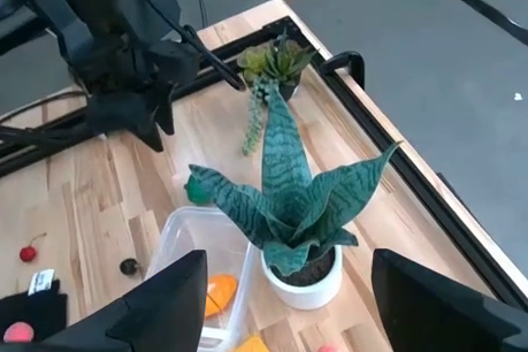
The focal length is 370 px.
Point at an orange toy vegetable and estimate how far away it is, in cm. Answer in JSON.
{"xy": [222, 282], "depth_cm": 49.0}
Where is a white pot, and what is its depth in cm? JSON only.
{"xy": [310, 297], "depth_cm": 43.2}
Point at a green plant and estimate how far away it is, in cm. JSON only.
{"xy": [287, 227], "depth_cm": 35.6}
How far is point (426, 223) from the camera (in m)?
0.50
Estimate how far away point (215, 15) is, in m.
2.38
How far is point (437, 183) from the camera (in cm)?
52.6
